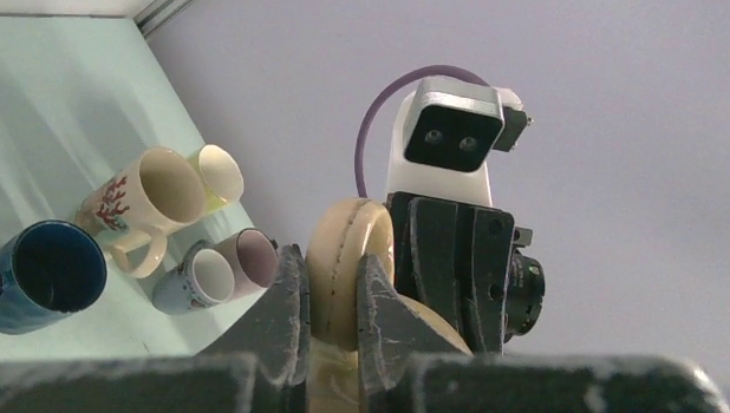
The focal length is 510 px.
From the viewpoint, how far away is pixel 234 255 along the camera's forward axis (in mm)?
674

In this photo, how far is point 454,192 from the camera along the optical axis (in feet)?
0.88

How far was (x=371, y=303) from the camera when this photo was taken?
0.10 meters

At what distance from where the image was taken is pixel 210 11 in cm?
83.0

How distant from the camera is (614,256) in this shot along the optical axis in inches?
30.96

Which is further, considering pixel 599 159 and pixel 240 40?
pixel 240 40

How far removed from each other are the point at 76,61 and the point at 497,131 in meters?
0.65

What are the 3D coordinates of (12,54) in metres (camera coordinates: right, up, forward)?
(-0.428, 0.184, 0.595)

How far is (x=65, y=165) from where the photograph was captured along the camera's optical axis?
0.60m

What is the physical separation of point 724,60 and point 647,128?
4.68 inches

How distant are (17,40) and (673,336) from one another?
3.348 feet

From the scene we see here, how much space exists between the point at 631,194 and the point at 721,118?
0.15m

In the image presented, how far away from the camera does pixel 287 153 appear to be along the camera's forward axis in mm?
879

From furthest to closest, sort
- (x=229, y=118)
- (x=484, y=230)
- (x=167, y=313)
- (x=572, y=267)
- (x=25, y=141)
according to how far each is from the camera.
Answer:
(x=229, y=118) → (x=572, y=267) → (x=167, y=313) → (x=25, y=141) → (x=484, y=230)

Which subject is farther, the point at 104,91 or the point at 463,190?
the point at 104,91

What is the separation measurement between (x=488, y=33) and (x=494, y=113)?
54.0 centimetres

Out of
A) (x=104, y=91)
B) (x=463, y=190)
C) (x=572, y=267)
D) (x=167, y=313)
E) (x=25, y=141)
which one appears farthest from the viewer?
(x=572, y=267)

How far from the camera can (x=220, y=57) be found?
85.2 cm

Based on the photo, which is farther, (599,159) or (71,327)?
(599,159)

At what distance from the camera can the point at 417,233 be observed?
0.24 m

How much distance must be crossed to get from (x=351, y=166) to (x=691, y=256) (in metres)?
0.53

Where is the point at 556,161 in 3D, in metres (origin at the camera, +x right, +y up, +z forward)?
(0.285, 0.068, 0.764)

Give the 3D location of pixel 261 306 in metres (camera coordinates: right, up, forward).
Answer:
(-0.020, -0.019, 0.097)
